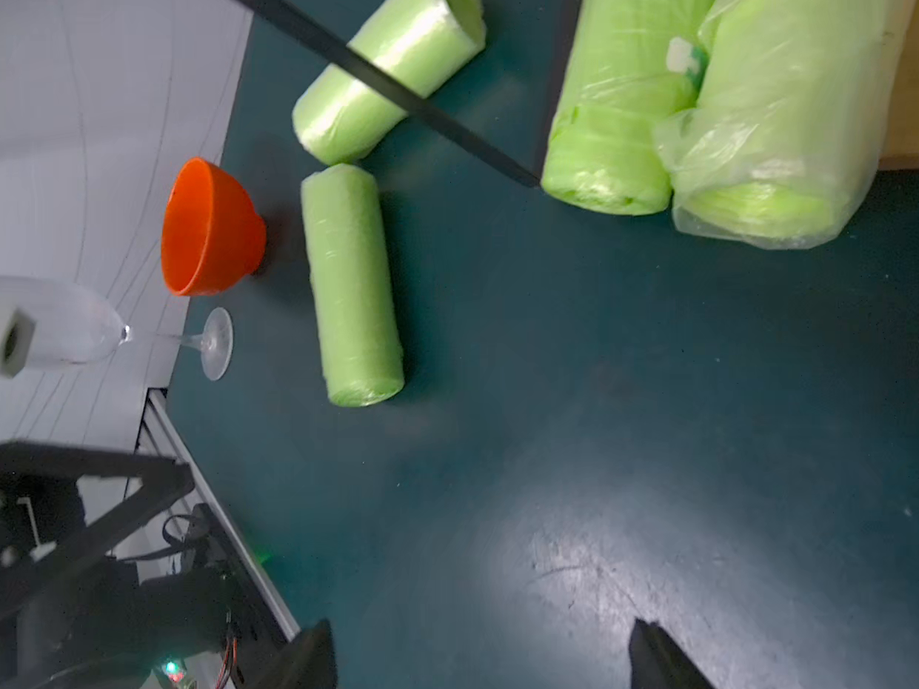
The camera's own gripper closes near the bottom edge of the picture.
- in gripper frame, up/down to the shelved green rolls @ x=745, y=95? Answer in a sentence.
- Jog 92 millimeters up.
- what's the forward distance to the shelved green rolls @ x=745, y=95 from the fingertips along the gripper's axis
Tell me briefly.
- Approximately 99 millimeters.
- Give the horizontal offset in the image from the fingertips to the shelved green rolls @ x=745, y=95. Tell me briefly.
- Should be 74 millimeters right.
